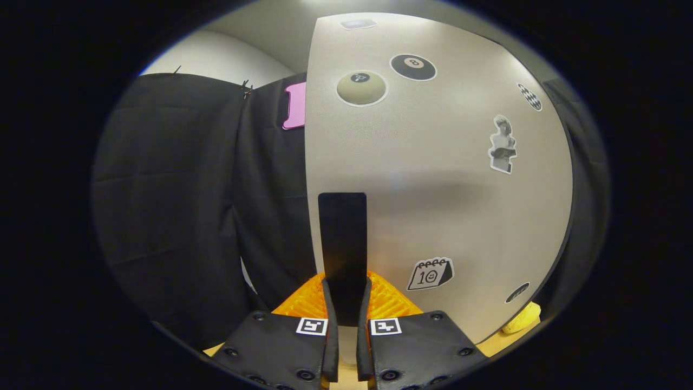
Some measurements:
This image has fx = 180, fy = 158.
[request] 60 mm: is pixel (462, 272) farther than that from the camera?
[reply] yes
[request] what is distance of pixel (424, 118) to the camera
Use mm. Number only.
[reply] 107
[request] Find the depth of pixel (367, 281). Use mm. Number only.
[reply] 110
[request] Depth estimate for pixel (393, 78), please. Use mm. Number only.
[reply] 107
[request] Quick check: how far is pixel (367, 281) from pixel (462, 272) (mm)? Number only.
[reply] 89
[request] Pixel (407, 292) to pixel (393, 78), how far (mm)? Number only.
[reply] 214
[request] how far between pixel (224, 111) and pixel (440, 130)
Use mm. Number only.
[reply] 429
